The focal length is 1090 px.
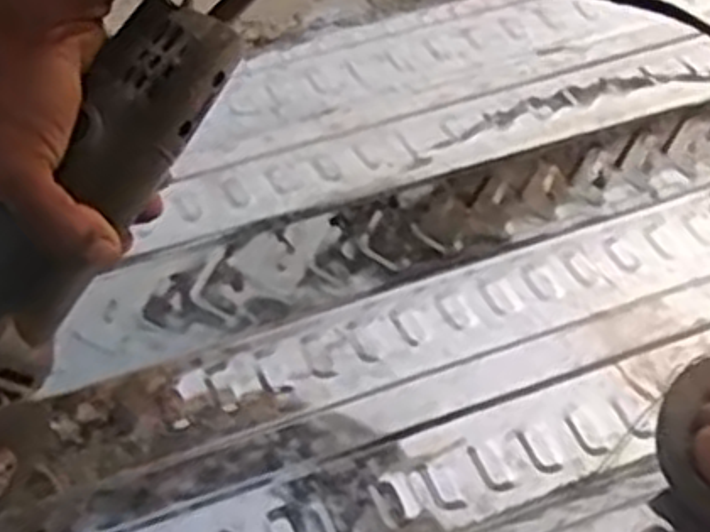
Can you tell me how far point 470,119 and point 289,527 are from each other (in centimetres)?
25.6

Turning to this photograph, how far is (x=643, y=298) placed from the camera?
596 mm

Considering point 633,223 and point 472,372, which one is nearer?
point 472,372

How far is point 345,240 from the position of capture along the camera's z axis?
582 millimetres

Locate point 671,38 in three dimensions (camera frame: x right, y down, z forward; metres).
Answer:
(0.197, -0.143, 0.684)

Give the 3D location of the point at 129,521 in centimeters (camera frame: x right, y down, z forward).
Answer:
(-10.4, 11.8, 50.2)

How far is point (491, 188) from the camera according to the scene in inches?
23.79

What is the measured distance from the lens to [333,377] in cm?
55.9

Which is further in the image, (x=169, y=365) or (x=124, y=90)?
(x=169, y=365)

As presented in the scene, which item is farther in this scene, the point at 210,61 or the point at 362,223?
the point at 362,223

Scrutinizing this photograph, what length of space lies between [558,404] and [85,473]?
0.774ft

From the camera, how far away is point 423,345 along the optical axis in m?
0.58

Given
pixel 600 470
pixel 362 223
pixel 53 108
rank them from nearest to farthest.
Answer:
1. pixel 53 108
2. pixel 600 470
3. pixel 362 223

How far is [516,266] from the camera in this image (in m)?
0.62

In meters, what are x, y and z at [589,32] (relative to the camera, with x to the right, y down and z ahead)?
(0.147, -0.147, 0.687)

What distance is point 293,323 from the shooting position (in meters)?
0.58

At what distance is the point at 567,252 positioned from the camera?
2.049 ft

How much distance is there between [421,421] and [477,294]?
3.52 inches

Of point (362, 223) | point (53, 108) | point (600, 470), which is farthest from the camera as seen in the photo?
point (362, 223)

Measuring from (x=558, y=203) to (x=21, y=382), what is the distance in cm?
31.8

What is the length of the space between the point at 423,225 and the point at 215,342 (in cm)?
12.9

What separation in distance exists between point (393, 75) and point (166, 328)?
215mm

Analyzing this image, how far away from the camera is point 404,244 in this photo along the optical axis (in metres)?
0.59
